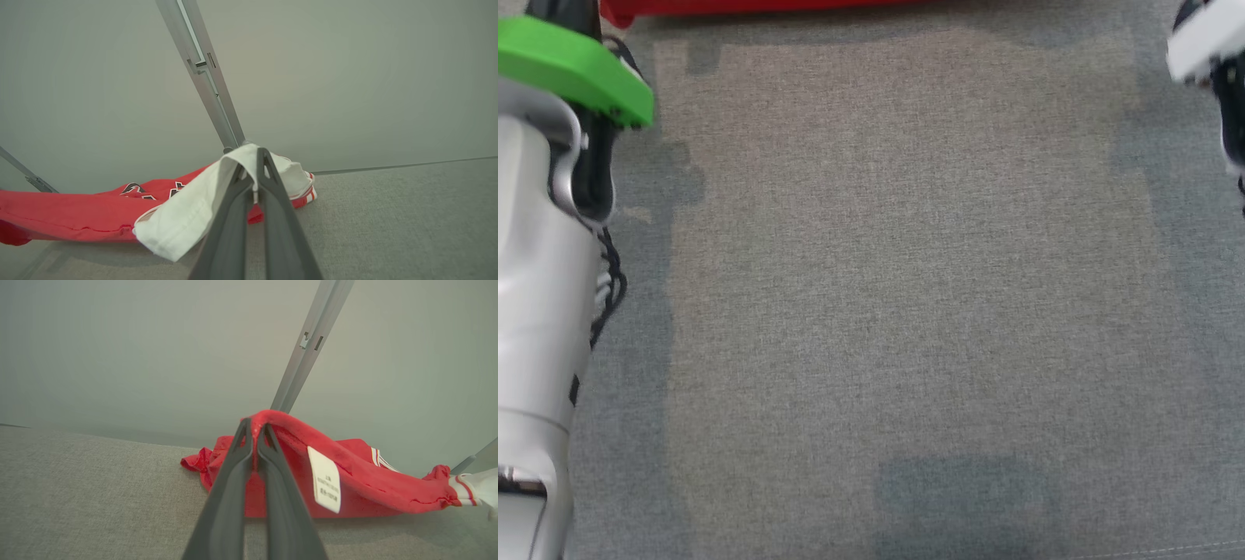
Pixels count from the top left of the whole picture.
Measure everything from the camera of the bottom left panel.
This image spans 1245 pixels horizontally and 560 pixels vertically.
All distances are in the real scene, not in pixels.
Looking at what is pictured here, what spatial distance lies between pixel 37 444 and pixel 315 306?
50.8cm

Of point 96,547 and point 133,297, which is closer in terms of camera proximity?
point 96,547

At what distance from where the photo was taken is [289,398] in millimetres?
526

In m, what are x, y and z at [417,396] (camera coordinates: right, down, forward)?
(0.509, -0.053, 0.555)

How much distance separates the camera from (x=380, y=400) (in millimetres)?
557

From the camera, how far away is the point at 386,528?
0.245 metres

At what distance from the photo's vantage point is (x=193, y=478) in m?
0.234

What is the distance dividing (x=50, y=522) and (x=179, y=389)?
371 millimetres

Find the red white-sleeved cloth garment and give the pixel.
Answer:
[361,482]

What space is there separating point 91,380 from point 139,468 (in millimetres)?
383

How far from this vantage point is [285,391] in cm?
51.2

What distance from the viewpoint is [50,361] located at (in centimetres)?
42.6

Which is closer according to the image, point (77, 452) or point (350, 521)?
point (77, 452)

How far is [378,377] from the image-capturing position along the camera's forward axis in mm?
512

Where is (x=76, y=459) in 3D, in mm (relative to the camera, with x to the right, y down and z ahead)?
(-197, 53, 211)

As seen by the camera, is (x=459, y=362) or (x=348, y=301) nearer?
(x=348, y=301)

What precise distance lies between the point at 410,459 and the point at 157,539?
3.007 feet

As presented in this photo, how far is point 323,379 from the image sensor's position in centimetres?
51.0
